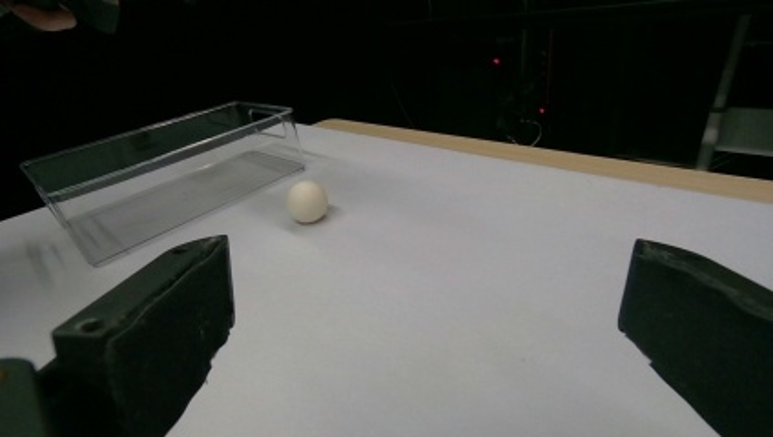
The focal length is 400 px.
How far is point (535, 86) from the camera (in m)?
1.610
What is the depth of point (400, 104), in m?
1.423
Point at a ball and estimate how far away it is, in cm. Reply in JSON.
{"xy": [307, 201], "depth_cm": 36.5}
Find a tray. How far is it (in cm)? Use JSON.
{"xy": [155, 139], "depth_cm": 51.3}
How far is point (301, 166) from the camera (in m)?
0.510
